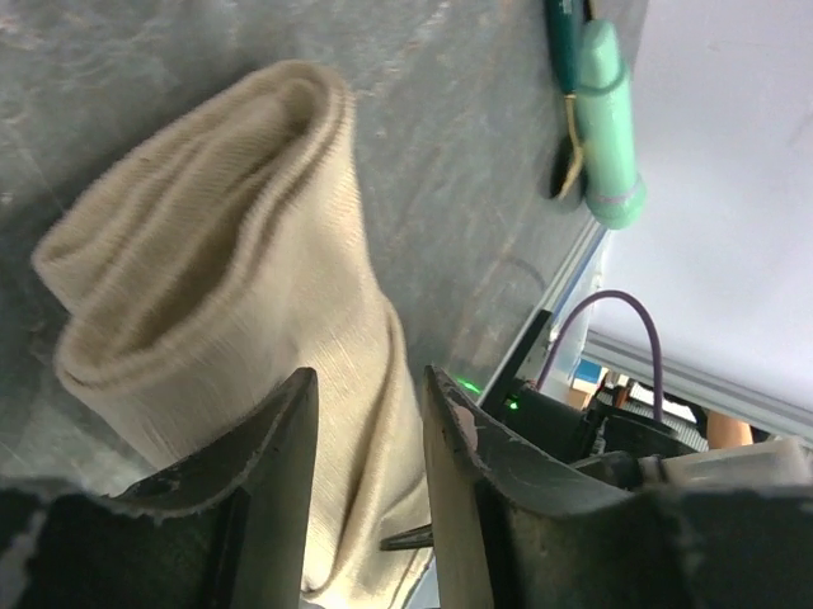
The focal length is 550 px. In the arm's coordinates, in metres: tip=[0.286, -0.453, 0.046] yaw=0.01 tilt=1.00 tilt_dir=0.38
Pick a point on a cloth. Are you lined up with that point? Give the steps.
Cloth: at (202, 259)
Where the gripper would land if it went straight down: (315, 351)
Offset right in the picture ≈ -0.033 m
Offset up in the picture ≈ 0.045 m
Picture right, in the arm's axes = (cos(yaw), sin(yaw)) = (cos(0.01), sin(0.01)) = (1.000, 0.010)
Picture up, in the arm's axes = (-sin(yaw), cos(yaw)) = (-0.010, 1.000)
Move = offset right × picture right + offset up × picture up = -0.033 × (1.000, 0.010) + 0.045 × (-0.010, 1.000) = (-0.033, 0.045) m
New position = tip + move = (0.286, -0.453) + (-0.033, 0.045) = (0.253, -0.408) m
Distance to move = √((-0.033)² + 0.045²) = 0.056 m
Lined up (within 0.02 m)? 0.056 ≥ 0.02, so no
